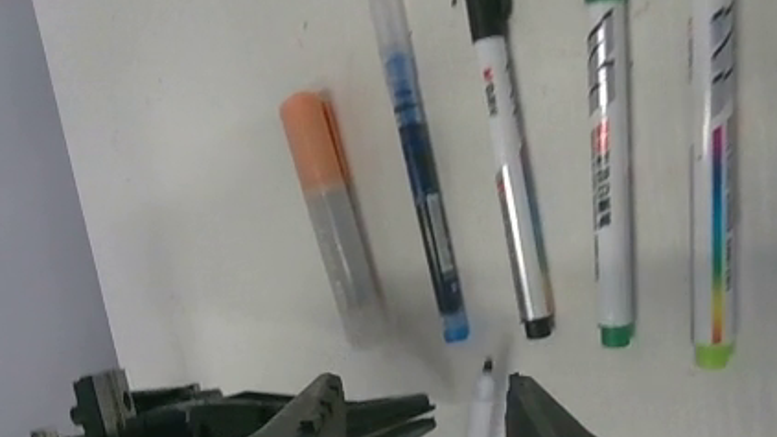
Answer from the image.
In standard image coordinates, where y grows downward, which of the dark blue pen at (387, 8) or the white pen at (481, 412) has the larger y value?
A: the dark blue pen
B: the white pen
B

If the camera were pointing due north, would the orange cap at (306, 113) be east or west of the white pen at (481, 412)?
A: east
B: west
B

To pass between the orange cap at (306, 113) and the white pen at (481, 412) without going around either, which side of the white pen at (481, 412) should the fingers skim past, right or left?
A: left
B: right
A

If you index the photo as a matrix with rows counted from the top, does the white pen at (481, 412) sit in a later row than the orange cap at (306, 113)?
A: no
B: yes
B

